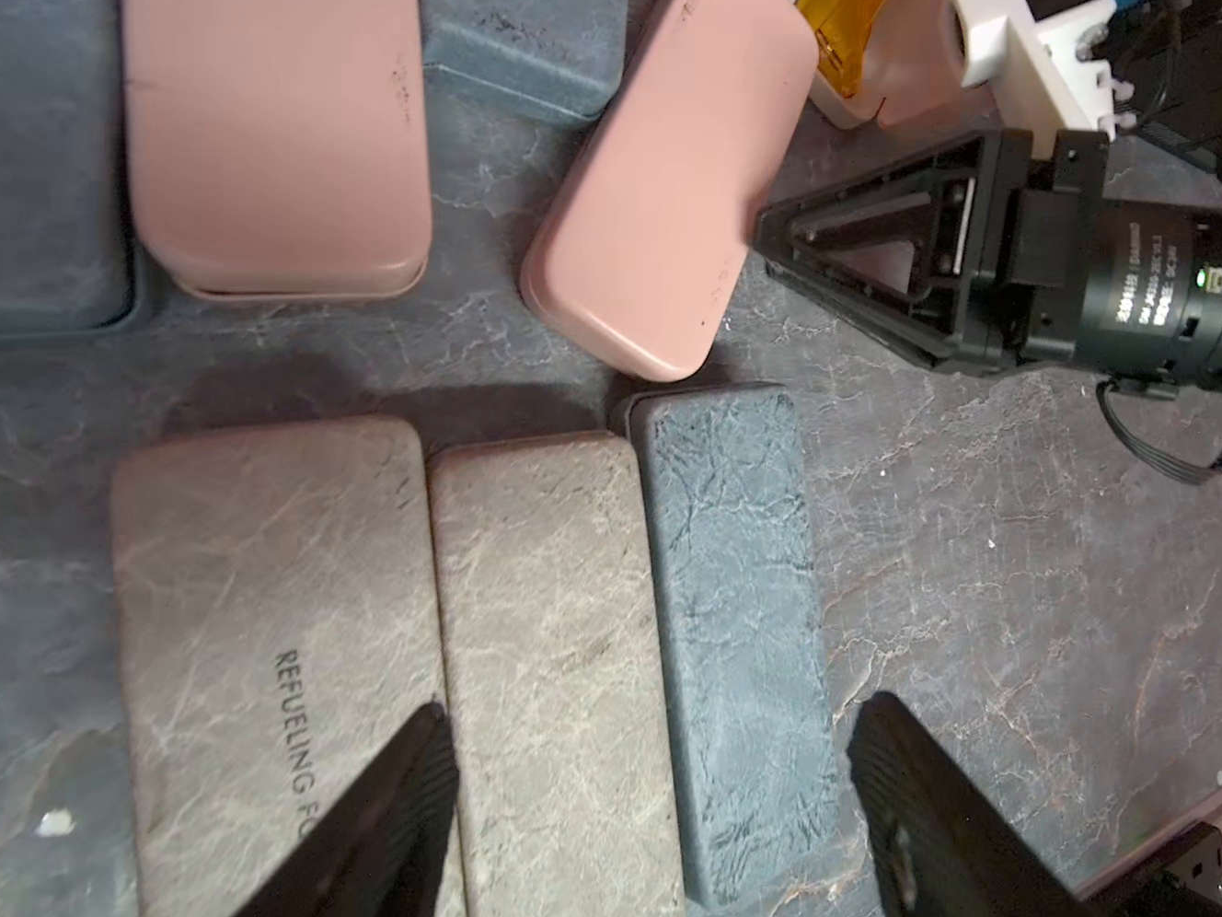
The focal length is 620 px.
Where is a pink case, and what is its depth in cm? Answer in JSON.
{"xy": [638, 251], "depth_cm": 21.1}
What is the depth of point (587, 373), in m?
0.23
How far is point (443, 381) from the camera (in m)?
0.20
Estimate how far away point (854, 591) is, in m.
0.29
